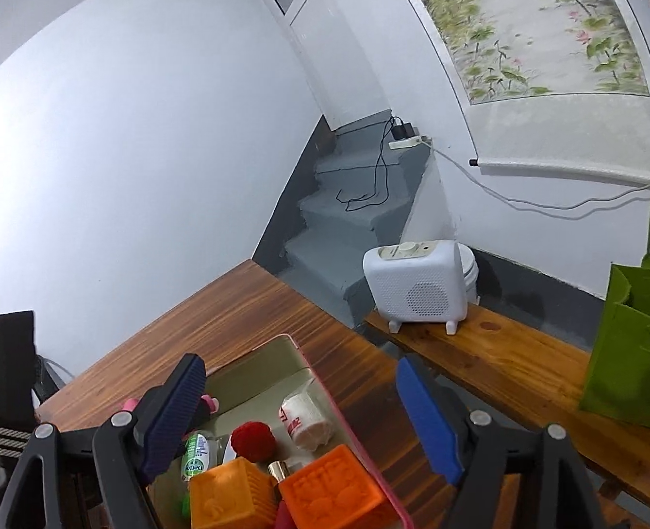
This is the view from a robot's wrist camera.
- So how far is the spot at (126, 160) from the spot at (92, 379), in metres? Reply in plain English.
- The spot at (92, 379) lies at a distance from the spot at (126, 160) of about 1.43 m.
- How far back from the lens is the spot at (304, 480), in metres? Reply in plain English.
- The camera sees the spot at (304, 480) at a depth of 0.15 m.
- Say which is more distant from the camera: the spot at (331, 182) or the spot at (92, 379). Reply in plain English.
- Between the spot at (92, 379) and the spot at (331, 182), the one that lies farther from the camera is the spot at (331, 182).
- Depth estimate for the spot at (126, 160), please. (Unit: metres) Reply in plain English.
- The range from the camera to the spot at (126, 160) is 1.44 m.
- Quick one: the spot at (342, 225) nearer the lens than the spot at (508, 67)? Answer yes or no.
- No
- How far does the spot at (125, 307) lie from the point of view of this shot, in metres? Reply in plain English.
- The estimated depth of the spot at (125, 307) from the camera is 1.63 m.
